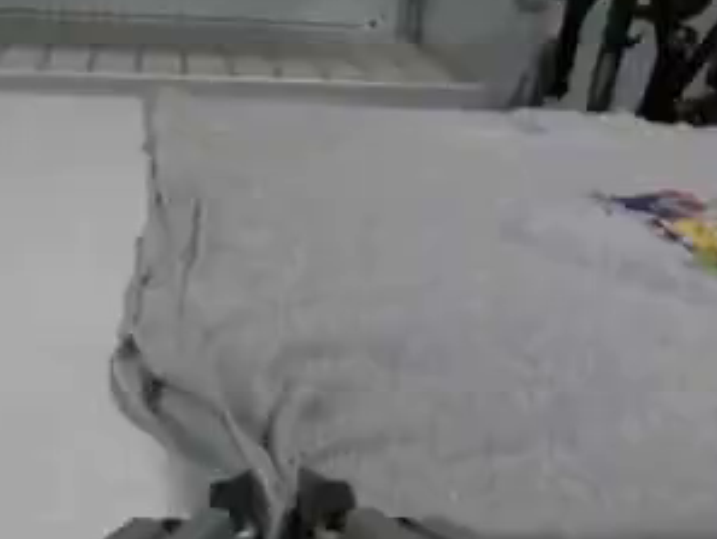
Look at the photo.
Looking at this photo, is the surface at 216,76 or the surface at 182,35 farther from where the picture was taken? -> the surface at 182,35
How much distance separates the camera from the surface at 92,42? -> ~100.4cm
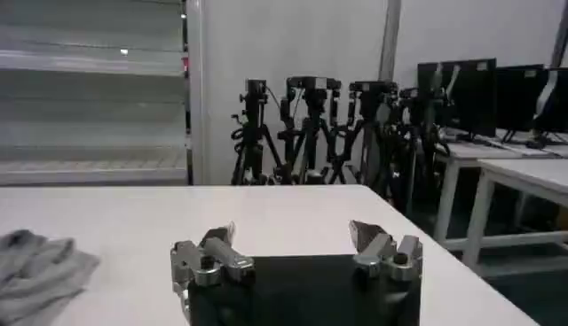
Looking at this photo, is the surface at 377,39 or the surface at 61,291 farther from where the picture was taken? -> the surface at 377,39
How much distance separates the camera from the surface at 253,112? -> ~119.1cm
